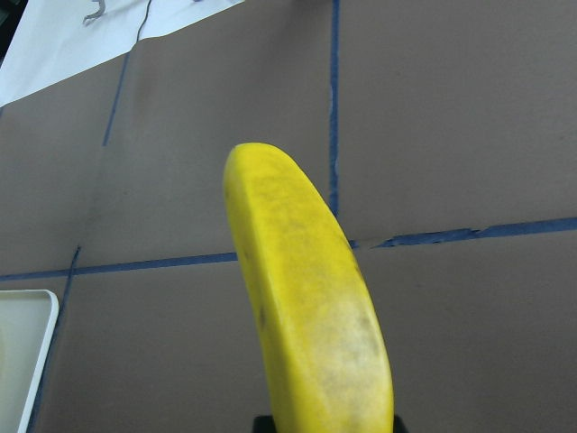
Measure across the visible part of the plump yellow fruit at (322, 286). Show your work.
Physical span ≈ 3.8 cm
Edge pixels: (252, 302), (363, 277)
Span in pixels = √((363 - 252)² + (302 - 277)²) = 114 px
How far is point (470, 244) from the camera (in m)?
0.35
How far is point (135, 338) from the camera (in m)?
0.49
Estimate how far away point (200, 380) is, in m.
0.43
